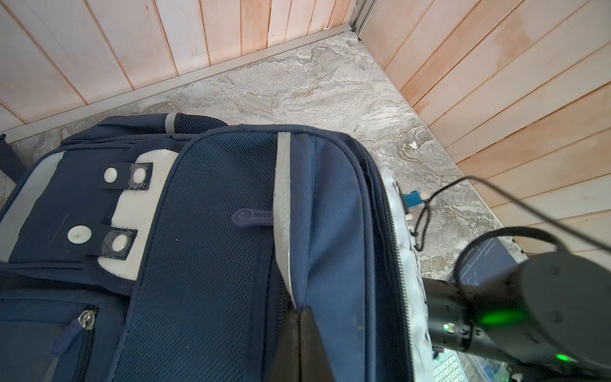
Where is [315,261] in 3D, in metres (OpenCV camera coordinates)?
(0.008, 0.030, 0.104)

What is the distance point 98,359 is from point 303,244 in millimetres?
219

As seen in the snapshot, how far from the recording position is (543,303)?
0.131 metres

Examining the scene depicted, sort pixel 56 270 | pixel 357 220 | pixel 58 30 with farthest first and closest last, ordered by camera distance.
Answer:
pixel 58 30 > pixel 56 270 > pixel 357 220

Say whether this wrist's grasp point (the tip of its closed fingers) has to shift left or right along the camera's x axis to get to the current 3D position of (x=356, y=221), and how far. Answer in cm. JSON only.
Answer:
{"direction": "right", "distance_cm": 3.1}

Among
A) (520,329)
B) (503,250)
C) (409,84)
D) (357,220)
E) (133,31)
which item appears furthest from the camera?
(409,84)

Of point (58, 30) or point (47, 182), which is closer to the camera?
point (47, 182)

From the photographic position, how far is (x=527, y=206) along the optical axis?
50.3 cm

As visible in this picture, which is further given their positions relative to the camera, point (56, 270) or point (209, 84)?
point (209, 84)

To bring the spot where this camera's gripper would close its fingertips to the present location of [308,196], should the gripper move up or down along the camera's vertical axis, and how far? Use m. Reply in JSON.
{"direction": "up", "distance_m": 0.050}

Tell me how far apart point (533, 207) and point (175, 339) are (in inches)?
28.48

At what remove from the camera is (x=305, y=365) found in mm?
63

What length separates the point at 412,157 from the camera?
1.568ft

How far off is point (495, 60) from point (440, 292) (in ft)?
1.622

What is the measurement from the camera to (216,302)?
0.386 feet

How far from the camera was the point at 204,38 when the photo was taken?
1.247ft

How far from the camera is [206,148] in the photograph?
0.159 m

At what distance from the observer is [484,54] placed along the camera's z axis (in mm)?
444

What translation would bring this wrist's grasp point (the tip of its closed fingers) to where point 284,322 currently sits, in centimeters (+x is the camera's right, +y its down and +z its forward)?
(-0.5, -0.5, -1.1)

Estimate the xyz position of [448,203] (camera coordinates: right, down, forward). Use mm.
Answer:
(326, 15, 467)

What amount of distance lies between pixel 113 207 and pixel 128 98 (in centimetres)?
25.2

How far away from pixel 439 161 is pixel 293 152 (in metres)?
0.496

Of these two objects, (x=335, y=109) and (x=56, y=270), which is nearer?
(x=56, y=270)

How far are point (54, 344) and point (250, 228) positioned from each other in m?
0.203

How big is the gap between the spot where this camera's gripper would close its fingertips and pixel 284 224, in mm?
41

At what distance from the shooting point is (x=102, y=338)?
0.604ft

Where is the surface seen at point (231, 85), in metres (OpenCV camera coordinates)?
(-0.129, -0.196, 0.403)
